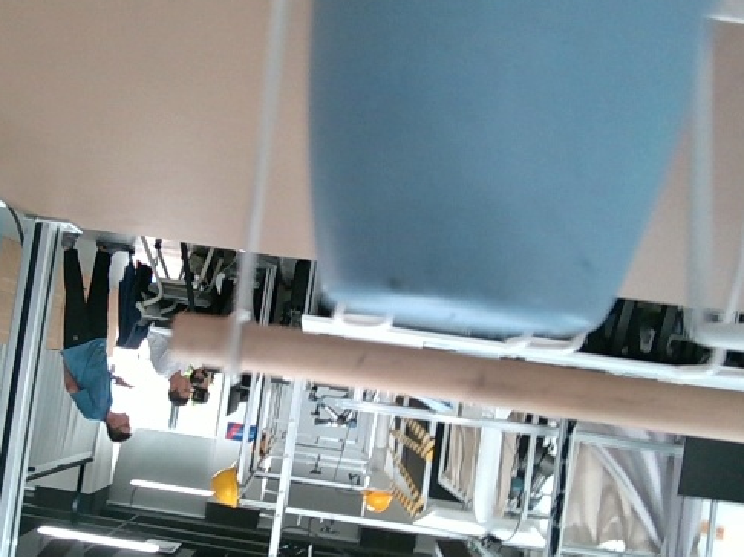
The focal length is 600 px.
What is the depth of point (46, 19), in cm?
32.9
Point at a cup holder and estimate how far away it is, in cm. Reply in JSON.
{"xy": [265, 130], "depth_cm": 43.9}
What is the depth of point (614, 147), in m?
0.16
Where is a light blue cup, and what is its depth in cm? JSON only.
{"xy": [492, 147], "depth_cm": 15.8}
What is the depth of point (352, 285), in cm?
16.3
